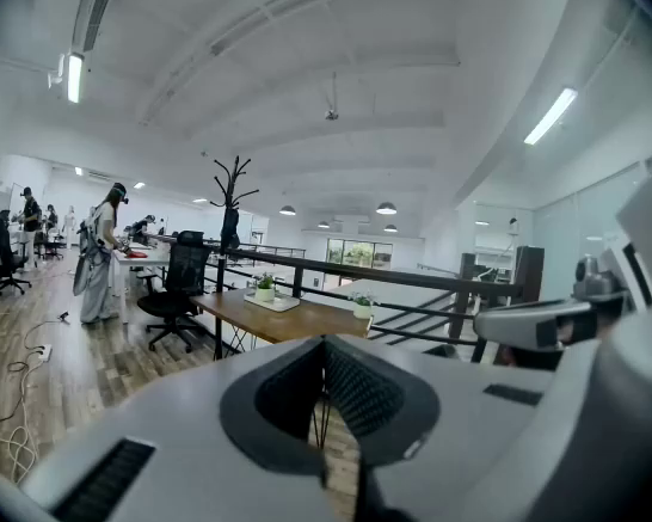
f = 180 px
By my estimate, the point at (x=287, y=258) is 1.46 metres from the camera.
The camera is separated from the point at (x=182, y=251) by 1.67 metres.
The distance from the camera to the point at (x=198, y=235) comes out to 1.72 metres.
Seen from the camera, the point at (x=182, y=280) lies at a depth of 1.62 metres.
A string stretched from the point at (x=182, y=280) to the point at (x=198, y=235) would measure 0.52 metres.
